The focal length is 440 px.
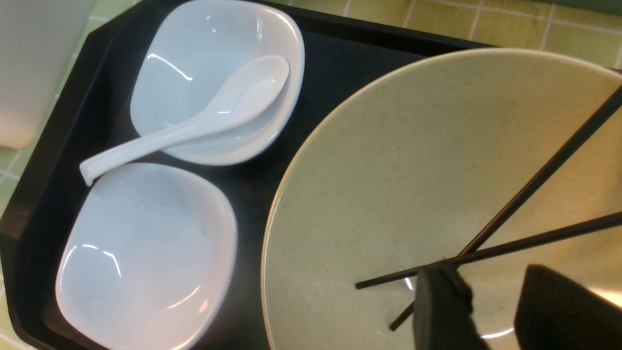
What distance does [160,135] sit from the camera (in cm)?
30.0

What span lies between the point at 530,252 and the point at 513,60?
0.372 ft

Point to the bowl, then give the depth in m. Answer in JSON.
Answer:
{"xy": [388, 169], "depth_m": 0.256}

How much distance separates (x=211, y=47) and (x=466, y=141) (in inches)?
7.62

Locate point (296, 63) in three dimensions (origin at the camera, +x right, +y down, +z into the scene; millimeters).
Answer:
(-9, -76, 288)

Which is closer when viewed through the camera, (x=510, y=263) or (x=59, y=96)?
(x=510, y=263)

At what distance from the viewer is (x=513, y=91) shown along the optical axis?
0.23 meters

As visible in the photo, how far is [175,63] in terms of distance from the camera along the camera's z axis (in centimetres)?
32.4

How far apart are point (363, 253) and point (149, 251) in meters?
0.15

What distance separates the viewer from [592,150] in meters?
0.23

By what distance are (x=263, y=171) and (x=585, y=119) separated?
0.644ft

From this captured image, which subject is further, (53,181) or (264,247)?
(53,181)

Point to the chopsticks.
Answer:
(529, 184)

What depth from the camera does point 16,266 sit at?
1.040 ft

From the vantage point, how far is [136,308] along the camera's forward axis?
11.68 inches

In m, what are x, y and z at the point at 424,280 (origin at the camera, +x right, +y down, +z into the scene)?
(0.028, 0.025, 0.109)

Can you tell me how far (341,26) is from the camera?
31.9 cm

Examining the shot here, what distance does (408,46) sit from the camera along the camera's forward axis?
30.7cm
